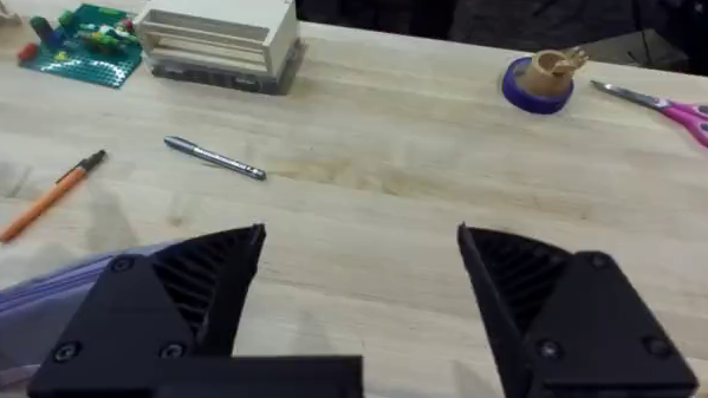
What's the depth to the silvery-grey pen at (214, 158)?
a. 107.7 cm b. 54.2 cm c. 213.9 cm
b

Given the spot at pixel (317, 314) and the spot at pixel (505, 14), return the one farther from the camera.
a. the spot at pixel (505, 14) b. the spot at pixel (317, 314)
a

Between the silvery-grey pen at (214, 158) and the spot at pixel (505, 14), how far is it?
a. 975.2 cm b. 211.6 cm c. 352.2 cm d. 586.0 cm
b

